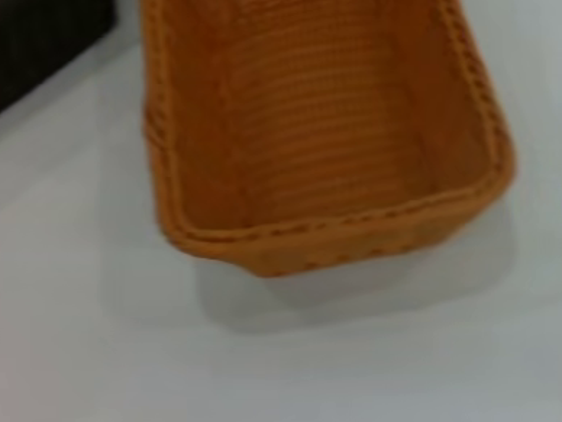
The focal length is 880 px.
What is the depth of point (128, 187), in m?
0.59
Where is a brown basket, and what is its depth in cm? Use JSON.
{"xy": [325, 126], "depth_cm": 60.3}
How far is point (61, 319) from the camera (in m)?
0.54
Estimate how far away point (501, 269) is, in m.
0.54
